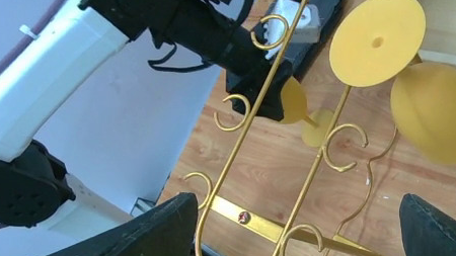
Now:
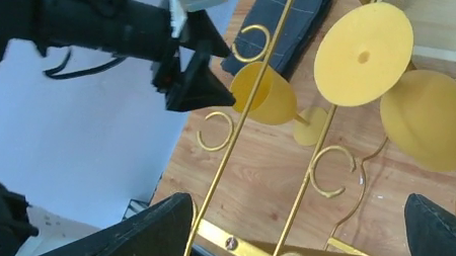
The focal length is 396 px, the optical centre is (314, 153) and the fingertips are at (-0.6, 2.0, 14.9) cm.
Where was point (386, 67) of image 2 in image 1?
[398, 51]
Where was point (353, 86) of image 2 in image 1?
[367, 68]
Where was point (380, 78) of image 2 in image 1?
[393, 60]
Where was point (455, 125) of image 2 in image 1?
out of view
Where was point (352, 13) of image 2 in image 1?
[366, 2]
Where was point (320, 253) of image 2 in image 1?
[329, 241]
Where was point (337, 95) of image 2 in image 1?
[352, 76]
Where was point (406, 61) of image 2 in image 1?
[417, 45]
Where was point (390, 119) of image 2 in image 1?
[400, 105]
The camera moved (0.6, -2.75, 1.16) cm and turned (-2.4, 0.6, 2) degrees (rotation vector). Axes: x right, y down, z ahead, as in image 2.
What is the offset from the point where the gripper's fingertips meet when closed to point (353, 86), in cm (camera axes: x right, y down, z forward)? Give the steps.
Same point in image 1: (367, 68)
Lens distortion: small
With the camera's turn undone = (367, 68) rotated by (2.4, -0.6, -2) degrees = (360, 49)
Disparity in y = 49 - 86 = -37 px
Pixels from centre = 49 - 153 = -104 px
Depth = (focal length * move down - pixels from centre * move ahead) / disparity = (396 * (-2.75) - (-104) * 1.16) / (-37) = (-1089 - (-120.64)) / (-37) = -968.36 / (-37) = 26.2 cm
Right of the camera = (x - centre x) * depth / focal length = (353 - 314) * 26.2 / 396 = 2.6 cm
Down from the camera = (y - centre y) * depth / focal length = (86 - 153) * 26.2 / 396 = -4.4 cm
Offset = (right, down, depth) - fingertips = (2.6, -4.4, 26.2) - (-0.6, 2.0, 14.9) = (3.2, -6.4, 11.3) cm
Between the fingers? no
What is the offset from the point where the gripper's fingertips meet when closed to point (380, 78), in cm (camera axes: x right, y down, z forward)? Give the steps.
Same point in image 1: (393, 60)
Lens distortion: small
With the camera's turn undone = (393, 60) rotated by (2.4, -0.6, -2) degrees = (386, 40)
Disparity in y = 40 - 78 = -38 px
Pixels from centre = 40 - 153 = -113 px
Depth = (focal length * move down - pixels from centre * move ahead) / disparity = (396 * (-2.75) - (-113) * 1.16) / (-38) = (-1089 - (-131.08)) / (-38) = -957.92 / (-38) = 25.2 cm
Right of the camera = (x - centre x) * depth / focal length = (380 - 314) * 25.2 / 396 = 4.2 cm
Down from the camera = (y - centre y) * depth / focal length = (78 - 153) * 25.2 / 396 = -4.8 cm
Offset = (right, down, depth) - fingertips = (4.2, -4.8, 25.2) - (-0.6, 2.0, 14.9) = (4.8, -6.8, 10.3) cm
Between the fingers? no
